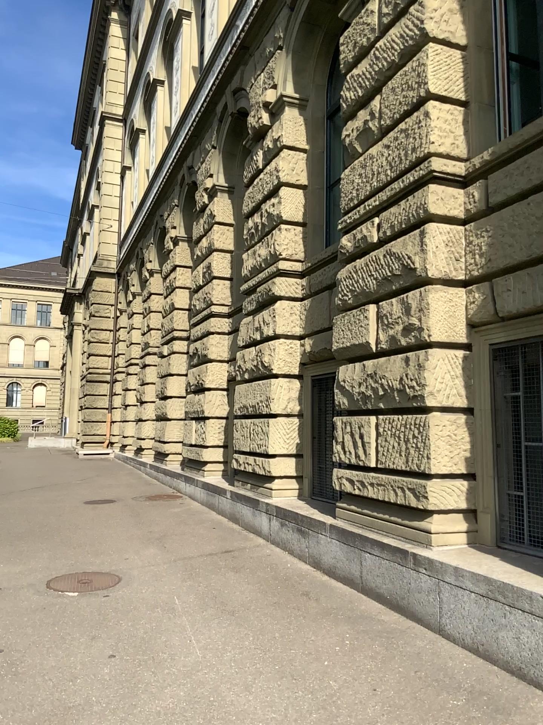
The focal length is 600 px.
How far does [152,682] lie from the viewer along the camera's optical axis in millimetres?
3428

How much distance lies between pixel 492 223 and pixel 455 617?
280 cm

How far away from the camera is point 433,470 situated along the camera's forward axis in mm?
4734

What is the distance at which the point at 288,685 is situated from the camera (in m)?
3.43

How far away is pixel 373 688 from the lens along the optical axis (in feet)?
11.5

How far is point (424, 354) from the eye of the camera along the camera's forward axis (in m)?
4.86

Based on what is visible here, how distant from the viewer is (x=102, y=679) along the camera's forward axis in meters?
3.42

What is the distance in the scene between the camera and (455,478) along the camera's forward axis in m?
4.67

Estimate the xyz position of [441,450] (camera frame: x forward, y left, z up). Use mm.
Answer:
(4730, -1336, -747)

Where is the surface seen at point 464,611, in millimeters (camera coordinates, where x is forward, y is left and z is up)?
(3916, -1252, -1662)

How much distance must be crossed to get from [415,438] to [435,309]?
1055 mm

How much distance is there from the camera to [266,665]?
3670 millimetres

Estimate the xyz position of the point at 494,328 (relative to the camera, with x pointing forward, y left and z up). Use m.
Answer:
(4.58, -1.70, 0.20)

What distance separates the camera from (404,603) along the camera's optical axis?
14.5 ft
